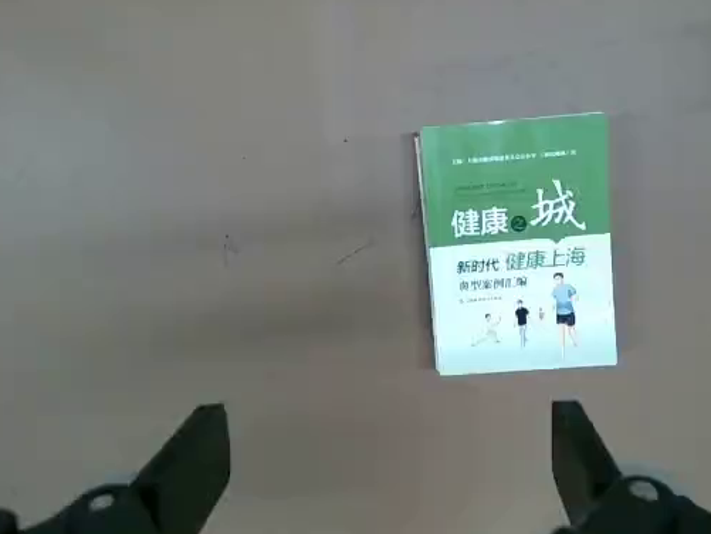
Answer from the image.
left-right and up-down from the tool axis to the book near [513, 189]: Right 8.9 cm, then up 3.4 cm.
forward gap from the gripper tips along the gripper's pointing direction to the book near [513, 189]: 36.3 cm.
